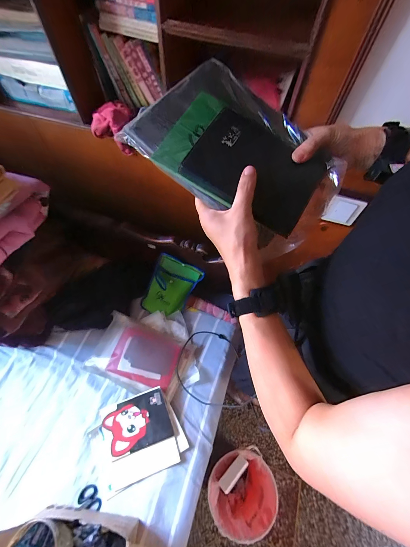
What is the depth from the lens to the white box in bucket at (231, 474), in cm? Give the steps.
Edges: (245, 457), (221, 490)
Actual size across the view ≈ 15.4 cm
Apparent size = √((245 - 221)² + (490 - 457)²) = 41 px
Focal length ≈ 240 px
Depth = focal length · actual size / apparent size = 240 · 15.4 / 41 = 90.1 cm
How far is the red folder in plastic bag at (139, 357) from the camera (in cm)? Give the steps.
Edges: (101, 342), (175, 375)
Actual size across the view ≈ 27.5 cm
Apparent size = √((175 - 101)² + (375 - 342)²) = 81 px
Depth = focal length · actual size / apparent size = 240 · 27.5 / 81 = 81.5 cm
